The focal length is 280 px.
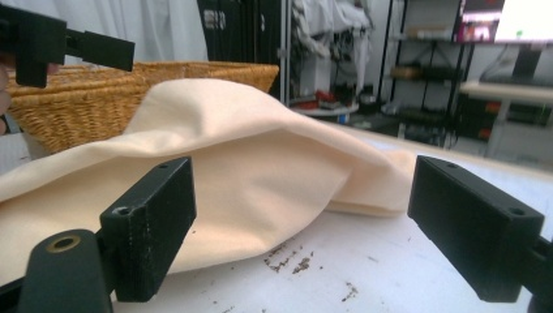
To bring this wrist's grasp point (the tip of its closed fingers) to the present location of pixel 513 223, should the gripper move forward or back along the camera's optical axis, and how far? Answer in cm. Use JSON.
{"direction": "back", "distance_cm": 5.5}

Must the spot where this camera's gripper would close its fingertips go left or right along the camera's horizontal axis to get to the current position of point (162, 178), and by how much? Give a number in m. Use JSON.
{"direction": "left", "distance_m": 0.042}

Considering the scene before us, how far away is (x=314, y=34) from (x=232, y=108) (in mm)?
2740

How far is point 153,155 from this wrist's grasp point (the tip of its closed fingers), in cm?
7.4

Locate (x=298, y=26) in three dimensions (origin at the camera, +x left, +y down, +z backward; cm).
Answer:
(-19.5, -114.9, -251.7)

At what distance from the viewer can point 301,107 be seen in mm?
2826

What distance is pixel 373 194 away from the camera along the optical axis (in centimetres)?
21.4

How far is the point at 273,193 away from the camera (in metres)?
0.19

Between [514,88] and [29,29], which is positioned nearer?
[29,29]

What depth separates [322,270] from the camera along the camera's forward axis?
0.575 feet

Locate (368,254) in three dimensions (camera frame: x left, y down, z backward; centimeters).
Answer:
(-6.1, 6.6, -18.8)

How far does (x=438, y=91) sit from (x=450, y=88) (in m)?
0.13

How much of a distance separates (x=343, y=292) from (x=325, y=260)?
0.03 m

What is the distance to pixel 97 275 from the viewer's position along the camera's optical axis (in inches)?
1.97

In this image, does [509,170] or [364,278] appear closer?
[364,278]

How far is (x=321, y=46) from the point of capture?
2.60 metres

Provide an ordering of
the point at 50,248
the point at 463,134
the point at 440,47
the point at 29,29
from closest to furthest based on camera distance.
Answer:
the point at 50,248 → the point at 29,29 → the point at 463,134 → the point at 440,47

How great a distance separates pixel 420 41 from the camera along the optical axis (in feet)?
8.77

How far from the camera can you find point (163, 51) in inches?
67.20

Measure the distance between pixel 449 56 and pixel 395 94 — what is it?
605 mm

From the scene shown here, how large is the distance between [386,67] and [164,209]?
128.77 inches

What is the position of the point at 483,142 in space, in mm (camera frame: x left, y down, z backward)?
(-1707, -107, -2320)

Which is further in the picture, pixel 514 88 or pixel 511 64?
pixel 511 64

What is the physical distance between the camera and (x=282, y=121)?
0.17 meters

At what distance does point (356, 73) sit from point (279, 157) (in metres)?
3.07

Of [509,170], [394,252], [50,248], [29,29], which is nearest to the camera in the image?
[50,248]

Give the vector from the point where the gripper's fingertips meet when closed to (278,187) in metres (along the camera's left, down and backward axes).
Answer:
(0.007, 0.014, -0.074)
